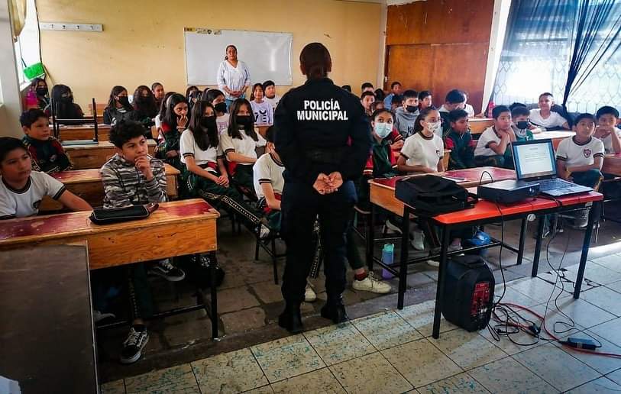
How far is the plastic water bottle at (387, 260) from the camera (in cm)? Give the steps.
Endpoints: (388, 243), (387, 279)
Actual size: about 26.0 cm
Size in pixels = sqrt((388 - 387)^2 + (279 - 243)^2) = 36 px
Focal length: about 450 px
Depth = focal length * actual size / size in pixels = 450 * 26.0 / 36 = 325.0 cm
